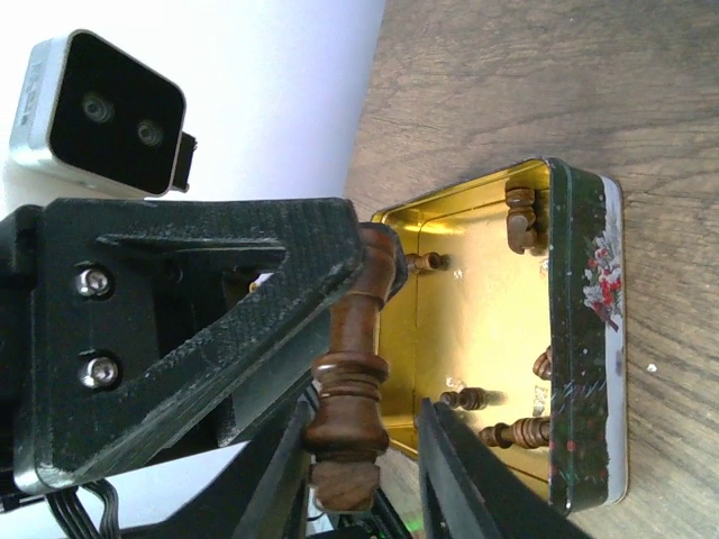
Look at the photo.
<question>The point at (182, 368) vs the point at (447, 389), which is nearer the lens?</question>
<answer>The point at (182, 368)</answer>
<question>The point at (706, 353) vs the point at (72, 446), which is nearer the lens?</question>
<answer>The point at (72, 446)</answer>
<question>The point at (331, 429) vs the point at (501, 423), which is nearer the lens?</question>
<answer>The point at (331, 429)</answer>
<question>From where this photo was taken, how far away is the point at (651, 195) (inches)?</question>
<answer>8 in</answer>
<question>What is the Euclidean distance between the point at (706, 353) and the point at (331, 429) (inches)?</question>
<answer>7 in</answer>
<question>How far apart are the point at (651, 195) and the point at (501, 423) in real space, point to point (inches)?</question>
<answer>6 in</answer>
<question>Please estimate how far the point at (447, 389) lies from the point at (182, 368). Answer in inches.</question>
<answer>10 in</answer>
